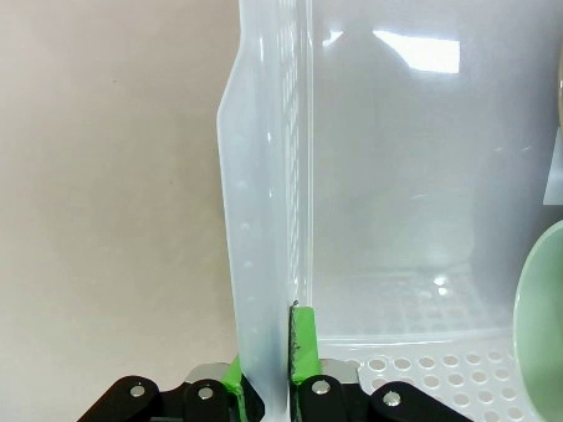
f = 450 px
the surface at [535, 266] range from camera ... 17.8 cm
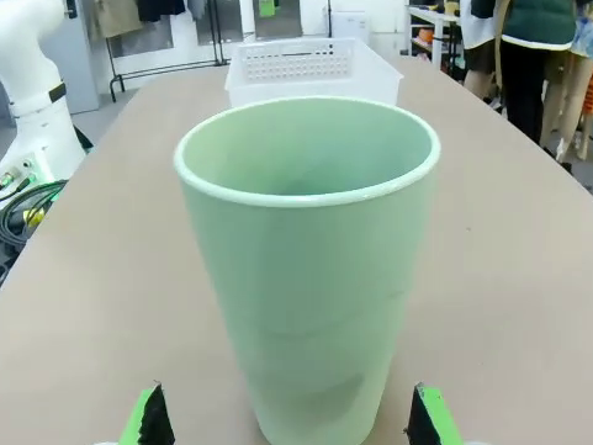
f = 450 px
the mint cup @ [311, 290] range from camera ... 12.9 cm
